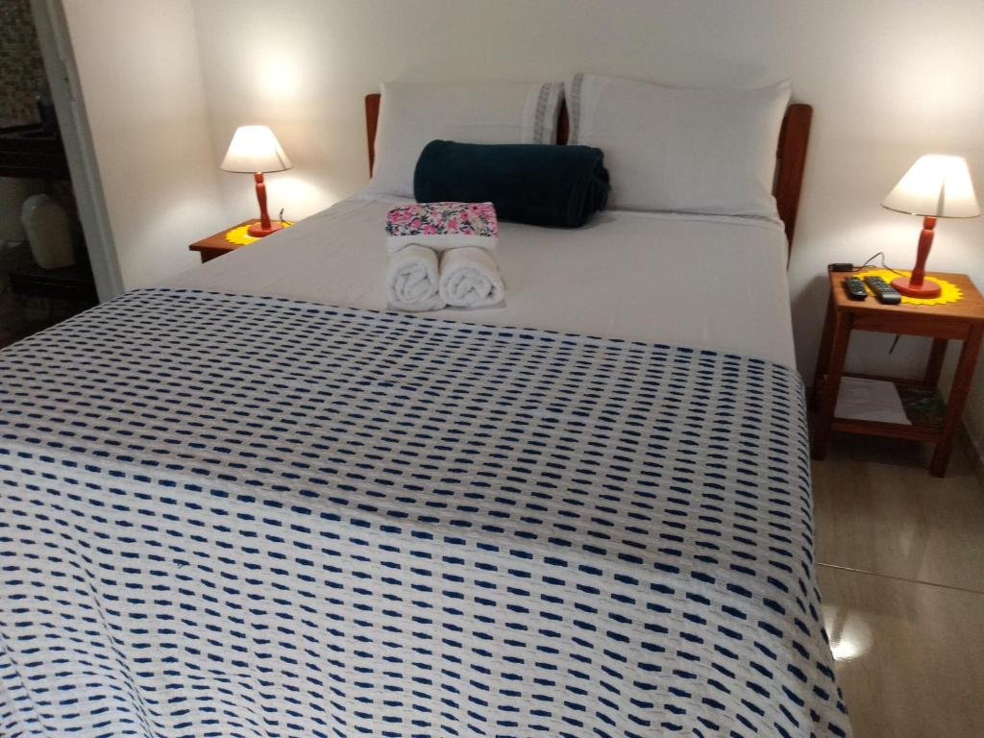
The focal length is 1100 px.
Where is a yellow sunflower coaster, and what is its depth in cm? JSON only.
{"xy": [944, 286], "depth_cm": 311.4}
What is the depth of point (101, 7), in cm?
344.7
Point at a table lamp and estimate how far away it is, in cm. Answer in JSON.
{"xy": [257, 162], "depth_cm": 357.6}
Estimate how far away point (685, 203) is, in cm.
314.3
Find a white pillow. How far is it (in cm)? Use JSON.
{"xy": [682, 144], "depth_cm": 311.9}
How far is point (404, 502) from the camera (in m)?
1.92
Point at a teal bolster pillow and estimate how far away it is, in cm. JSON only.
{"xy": [516, 180], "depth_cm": 305.7}
